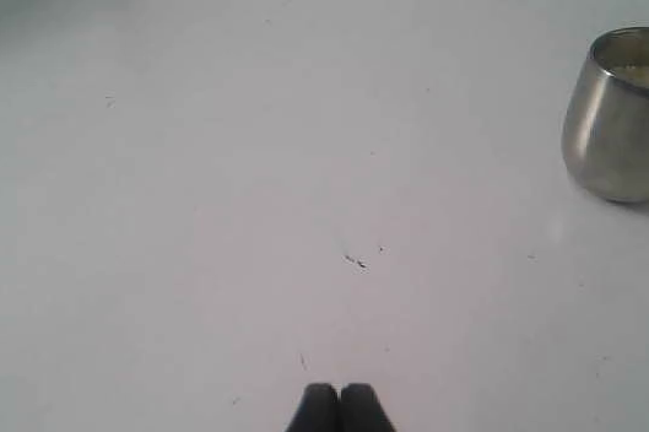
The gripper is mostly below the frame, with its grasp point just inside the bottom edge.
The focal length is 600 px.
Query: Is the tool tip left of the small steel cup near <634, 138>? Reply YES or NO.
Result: YES
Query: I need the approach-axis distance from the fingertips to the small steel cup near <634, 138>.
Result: Looks like 20.2 cm.
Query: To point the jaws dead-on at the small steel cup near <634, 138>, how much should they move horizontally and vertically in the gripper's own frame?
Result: The gripper should go 14.9 cm right and 2.6 cm up.
